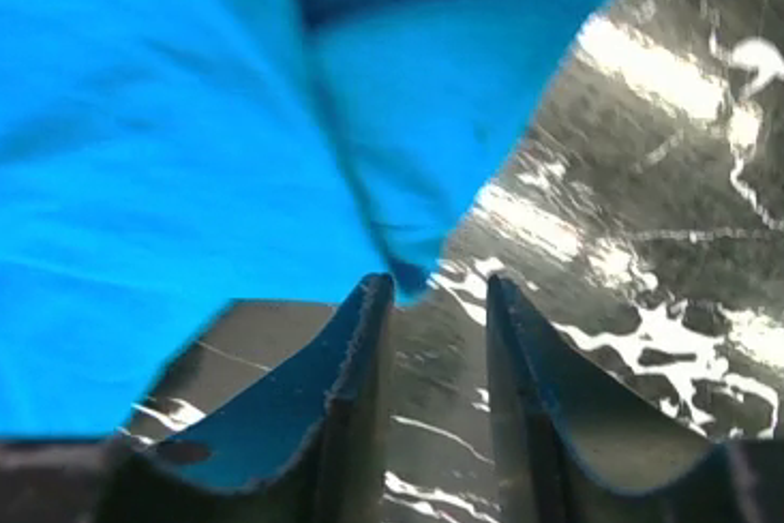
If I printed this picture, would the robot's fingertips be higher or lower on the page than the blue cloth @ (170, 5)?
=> Lower
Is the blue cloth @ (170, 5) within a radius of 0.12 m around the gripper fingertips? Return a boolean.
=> True
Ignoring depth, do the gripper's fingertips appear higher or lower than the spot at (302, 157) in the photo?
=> Lower
